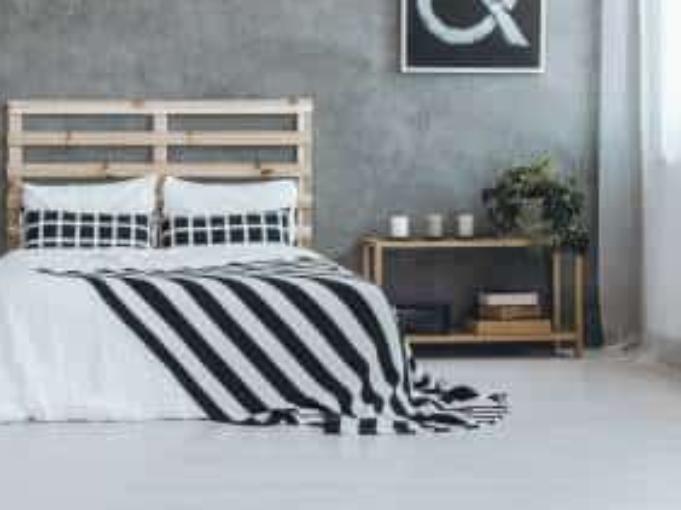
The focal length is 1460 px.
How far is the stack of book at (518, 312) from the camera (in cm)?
703.1
